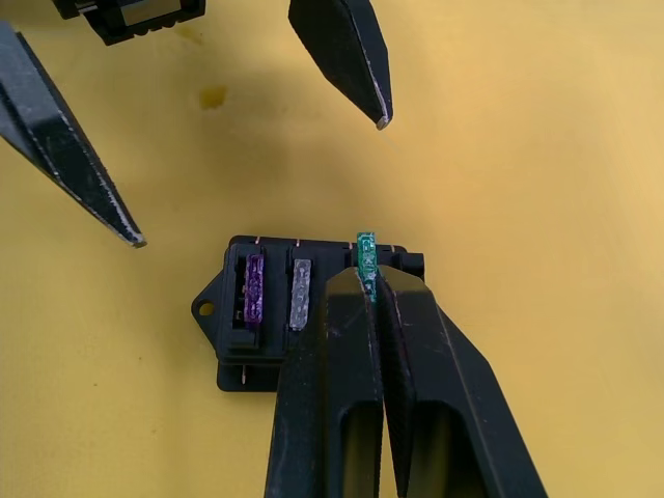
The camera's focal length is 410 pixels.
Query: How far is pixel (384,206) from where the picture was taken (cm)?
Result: 15.8 cm.
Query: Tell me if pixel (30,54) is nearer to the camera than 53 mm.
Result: No
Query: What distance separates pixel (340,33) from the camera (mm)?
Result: It's 118 mm away.
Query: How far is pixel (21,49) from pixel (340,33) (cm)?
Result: Looks like 7.9 cm.
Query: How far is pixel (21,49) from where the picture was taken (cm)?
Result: Depth: 8.4 cm.
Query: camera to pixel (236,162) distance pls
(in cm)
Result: About 15.4 cm.
